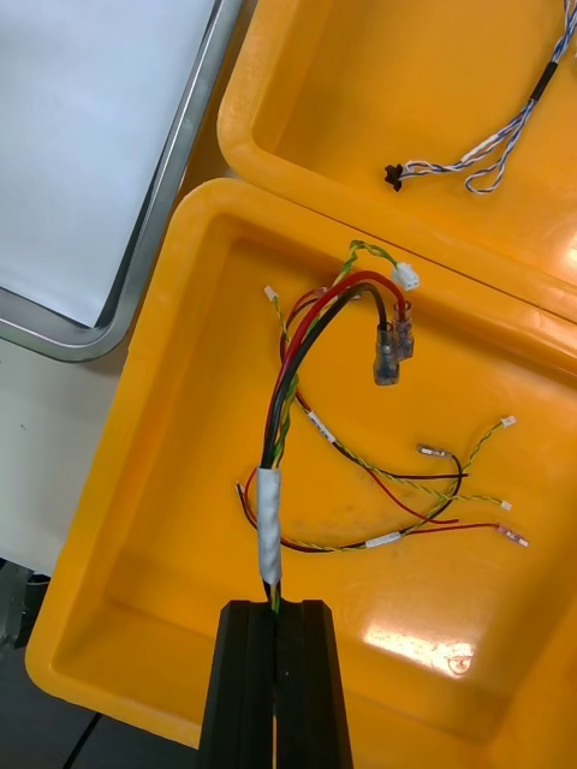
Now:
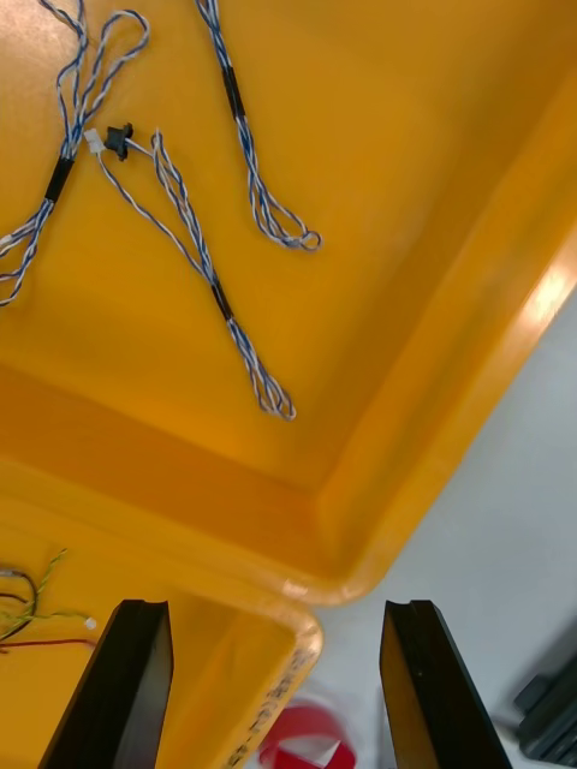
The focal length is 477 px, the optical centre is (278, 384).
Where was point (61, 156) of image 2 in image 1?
[551, 62]
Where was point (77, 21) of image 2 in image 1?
out of view
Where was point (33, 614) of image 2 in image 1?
[456, 494]
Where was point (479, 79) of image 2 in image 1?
out of view
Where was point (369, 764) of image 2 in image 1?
out of view
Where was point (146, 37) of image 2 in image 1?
out of view
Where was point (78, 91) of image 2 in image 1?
[567, 8]
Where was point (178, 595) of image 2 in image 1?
out of view
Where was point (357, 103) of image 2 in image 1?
out of view
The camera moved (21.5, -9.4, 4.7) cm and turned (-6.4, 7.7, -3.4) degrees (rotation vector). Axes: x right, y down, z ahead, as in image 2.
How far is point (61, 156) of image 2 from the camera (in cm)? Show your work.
In image 1: (551, 62)
Lens distortion: small
With the camera's turn undone = (551, 62) rotated by (6.4, -7.7, 3.4) degrees = (509, 20)
Parallax in x = 509 − 61 = 448 px
Pixels from centre = 509 − 278 = 231 px
Depth = (focal length × move right − pixels from centre × move ahead) ÷ parallax = (477 × 21.5 − 231 × 4.7) ÷ 448 = (10255.5 − 1085.7) ÷ 448 = 9169.8 ÷ 448 = 20.5 cm
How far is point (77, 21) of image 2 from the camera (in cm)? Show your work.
In image 1: out of view, so can't triangulate
Depth ≈ 18.8 cm
